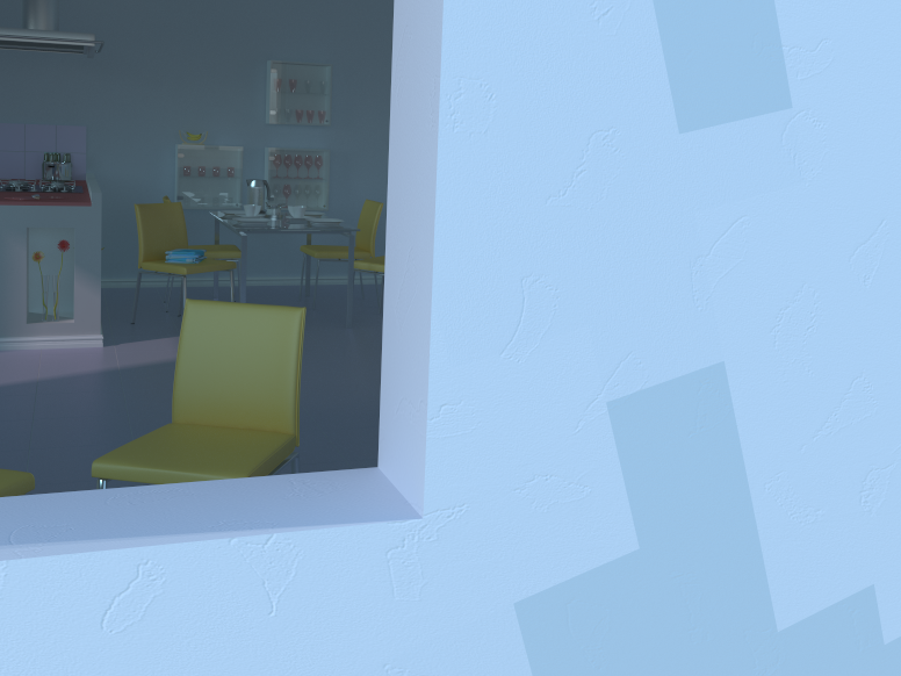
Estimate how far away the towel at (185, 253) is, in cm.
597.8
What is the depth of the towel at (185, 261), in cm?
597.6
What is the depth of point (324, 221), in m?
6.373
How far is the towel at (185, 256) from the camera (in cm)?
597.6
